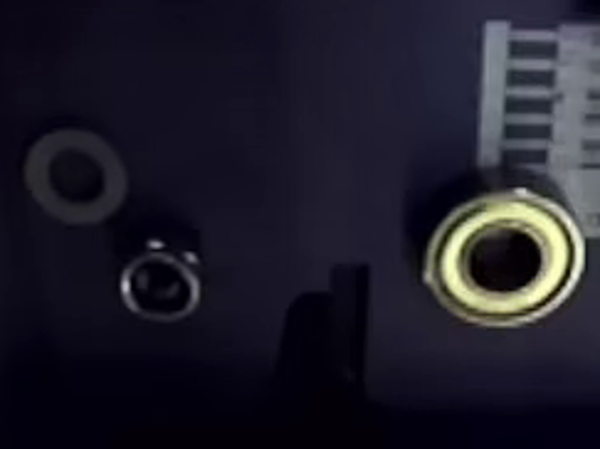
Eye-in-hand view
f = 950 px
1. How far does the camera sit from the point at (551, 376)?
8.9 in
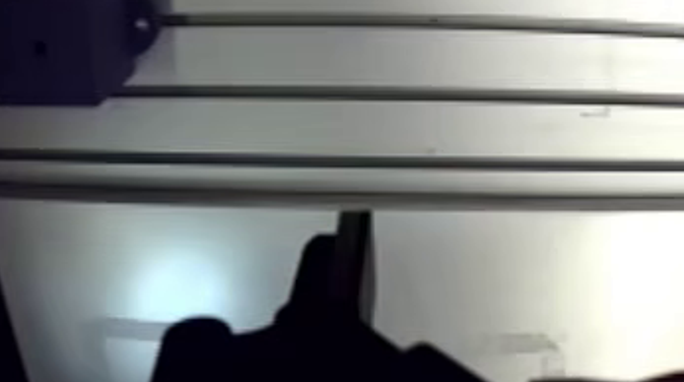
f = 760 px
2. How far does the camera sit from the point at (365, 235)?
6.0 in
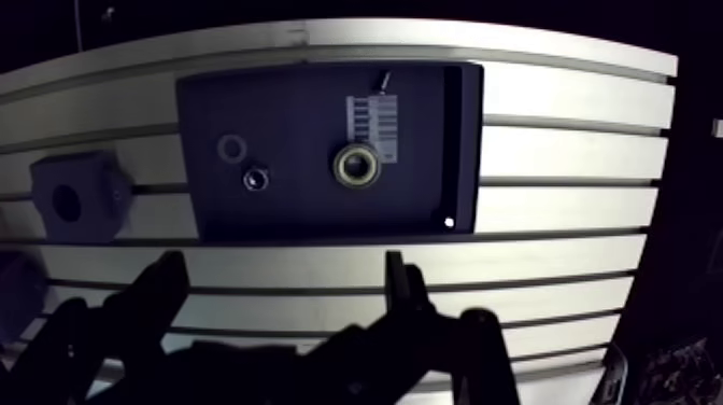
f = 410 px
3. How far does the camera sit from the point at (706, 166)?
51.8 in
